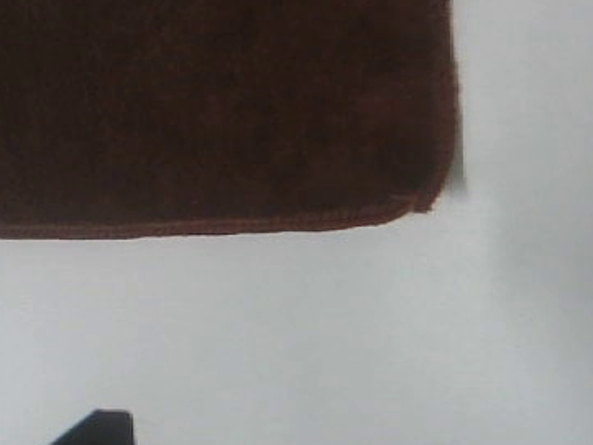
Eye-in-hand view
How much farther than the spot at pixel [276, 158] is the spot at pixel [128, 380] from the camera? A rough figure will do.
43 mm

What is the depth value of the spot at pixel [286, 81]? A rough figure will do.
230 mm

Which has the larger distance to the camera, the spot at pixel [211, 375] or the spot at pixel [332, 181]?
The spot at pixel [211, 375]

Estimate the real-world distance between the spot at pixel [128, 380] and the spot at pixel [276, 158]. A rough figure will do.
96 mm

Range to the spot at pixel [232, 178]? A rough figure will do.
242 mm

